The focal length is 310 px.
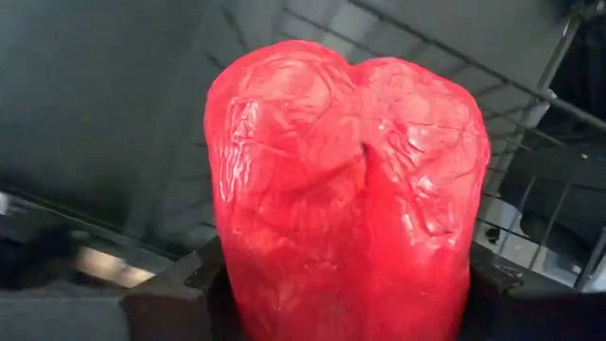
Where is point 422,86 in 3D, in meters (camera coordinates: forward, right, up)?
(0.065, 0.025, 0.019)

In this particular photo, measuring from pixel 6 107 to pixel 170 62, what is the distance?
0.455 ft

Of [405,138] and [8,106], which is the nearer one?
[405,138]

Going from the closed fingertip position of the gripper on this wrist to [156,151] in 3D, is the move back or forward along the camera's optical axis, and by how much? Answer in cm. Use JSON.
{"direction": "forward", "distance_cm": 17.2}

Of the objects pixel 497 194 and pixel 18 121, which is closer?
pixel 18 121

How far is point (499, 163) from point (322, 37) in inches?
9.33

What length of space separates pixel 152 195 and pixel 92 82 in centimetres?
11.0

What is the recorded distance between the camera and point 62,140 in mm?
265

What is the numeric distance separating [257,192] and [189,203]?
254 millimetres

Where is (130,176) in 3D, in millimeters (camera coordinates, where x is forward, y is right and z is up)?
(279, -161, -3)

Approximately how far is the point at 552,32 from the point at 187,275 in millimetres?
438

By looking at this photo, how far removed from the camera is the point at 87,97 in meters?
0.26

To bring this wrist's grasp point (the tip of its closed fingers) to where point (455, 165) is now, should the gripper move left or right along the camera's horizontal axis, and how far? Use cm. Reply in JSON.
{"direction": "right", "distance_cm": 2.0}

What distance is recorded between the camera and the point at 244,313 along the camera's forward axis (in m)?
0.07

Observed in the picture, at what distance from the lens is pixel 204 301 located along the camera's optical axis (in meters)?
0.06

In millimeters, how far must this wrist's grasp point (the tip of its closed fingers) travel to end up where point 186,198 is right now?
220

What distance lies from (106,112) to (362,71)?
27.9 cm

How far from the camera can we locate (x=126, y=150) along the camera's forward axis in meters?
0.28

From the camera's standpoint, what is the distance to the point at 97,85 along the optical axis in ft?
0.87

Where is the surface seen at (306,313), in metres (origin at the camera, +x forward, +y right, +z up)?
(0.062, 0.000, -0.028)

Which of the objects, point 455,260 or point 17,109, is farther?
point 17,109

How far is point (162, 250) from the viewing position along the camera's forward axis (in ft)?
0.96

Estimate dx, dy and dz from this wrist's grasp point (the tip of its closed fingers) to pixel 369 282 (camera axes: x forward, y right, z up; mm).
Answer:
(-49, 3, -3)

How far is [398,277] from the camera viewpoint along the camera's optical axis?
2.34 inches

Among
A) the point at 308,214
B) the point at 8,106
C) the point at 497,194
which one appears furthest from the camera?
the point at 497,194

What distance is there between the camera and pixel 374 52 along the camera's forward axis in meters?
0.30

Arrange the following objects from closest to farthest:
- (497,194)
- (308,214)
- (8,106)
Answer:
(308,214), (8,106), (497,194)
